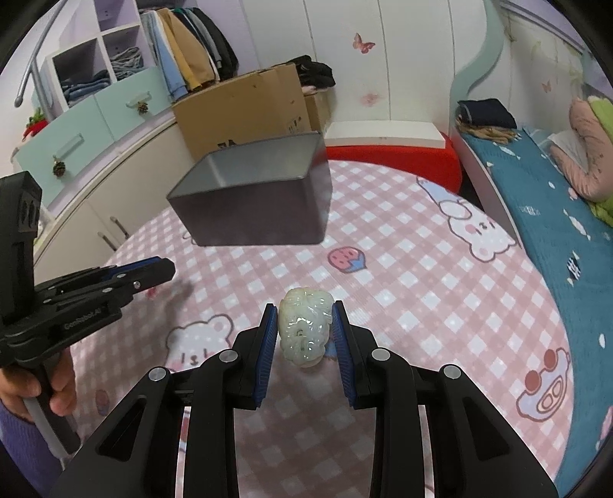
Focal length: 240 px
### From this vantage point, how far off is the spot at pixel column 175, row 299, in cm? A rough figure will do. Format: JSON
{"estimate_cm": 20}

### From this vantage point, how far off is the spot at pixel column 274, row 135, in cm? A rough figure will do. Format: JSON
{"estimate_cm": 75}

### From this vantage point, how far off is the spot at pixel column 203, row 118, in cm? A rough figure will do. Format: JSON
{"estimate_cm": 73}

### From this vantage point, how far off is the spot at pixel column 119, row 209, in cm? A rough figure will do. Format: JSON
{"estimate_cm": 62}

### From this vantage point, how far off is the spot at pixel column 295, row 61, in cm? A rough figure will do. Format: JSON
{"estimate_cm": 84}

### From this vantage point, how far off is the spot at pixel column 182, row 237, in cm? A rough figure will do. Format: JSON
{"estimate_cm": 27}

### Any idea how far the spot at pixel column 295, row 61 is from the spot at pixel column 182, row 237, in cm? A rough figure will do. Format: JSON
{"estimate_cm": 106}

